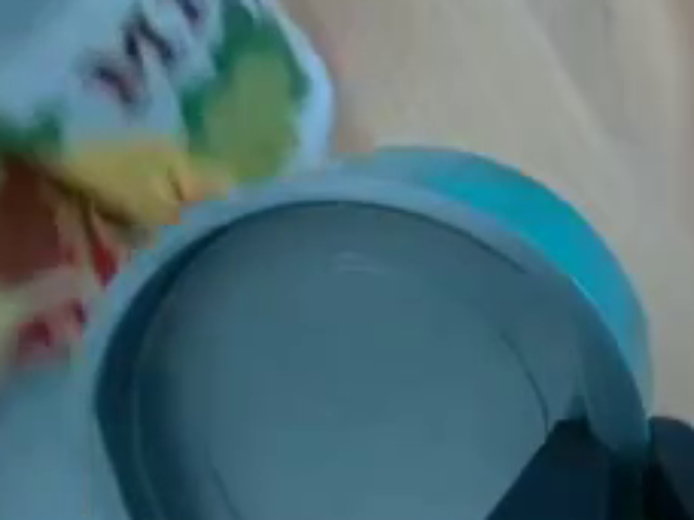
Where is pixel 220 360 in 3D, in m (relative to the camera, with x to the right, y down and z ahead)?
(-0.015, 0.012, 0.124)

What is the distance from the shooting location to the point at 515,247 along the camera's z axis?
98mm

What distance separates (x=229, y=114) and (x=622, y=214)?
0.284 ft

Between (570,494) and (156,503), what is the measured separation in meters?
0.063

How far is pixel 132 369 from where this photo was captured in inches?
5.00

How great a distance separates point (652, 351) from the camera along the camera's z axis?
194 mm

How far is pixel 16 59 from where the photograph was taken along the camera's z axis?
18.7 centimetres

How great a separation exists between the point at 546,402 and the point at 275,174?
0.449ft

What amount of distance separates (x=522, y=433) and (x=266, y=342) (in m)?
0.032

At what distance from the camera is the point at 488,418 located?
0.367 ft

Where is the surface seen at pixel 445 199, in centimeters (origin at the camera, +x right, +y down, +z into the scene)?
(1.0, -0.6, 10.1)

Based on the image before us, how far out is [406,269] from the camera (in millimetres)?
113

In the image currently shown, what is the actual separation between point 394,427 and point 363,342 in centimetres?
1.1

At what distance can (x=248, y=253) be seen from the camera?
0.390ft

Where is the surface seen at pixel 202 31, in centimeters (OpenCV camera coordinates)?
(-2.7, -4.5, 20.5)

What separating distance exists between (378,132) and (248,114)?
0.033 meters

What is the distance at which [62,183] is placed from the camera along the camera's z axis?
0.234m

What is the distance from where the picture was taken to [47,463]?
21.9cm
